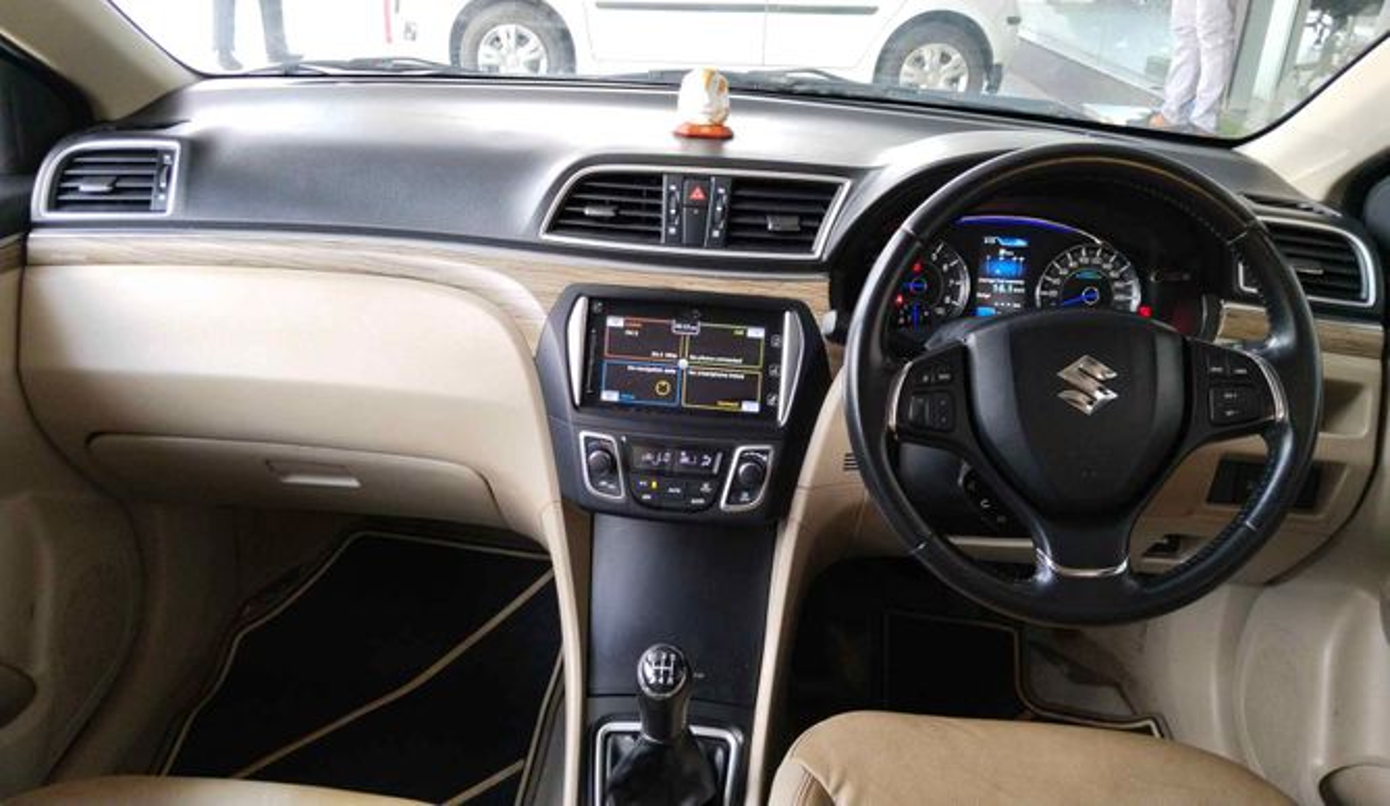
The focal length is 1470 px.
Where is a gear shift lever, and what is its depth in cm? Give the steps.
Position in the image: (663, 692)
Endpoints: (663, 645), (665, 742)
Span in pixels = sqrt((665 - 663)^2 + (742 - 645)^2) = 97 px
True span: about 8.5 cm
Distance = focal length * true span / span in pixels = 1470 * 8.5 / 97 = 128.8 cm
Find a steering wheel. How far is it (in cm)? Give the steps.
Position in the image: (1083, 406)
Endpoints: (850, 418), (1320, 389)
Span in pixels = sqrt((1320 - 850)^2 + (418 - 389)^2) = 471 px
True span: about 37.5 cm
Distance = focal length * true span / span in pixels = 1470 * 37.5 / 471 = 117.0 cm
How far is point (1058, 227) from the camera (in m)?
1.337
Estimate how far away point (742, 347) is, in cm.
136.5
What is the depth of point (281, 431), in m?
1.512
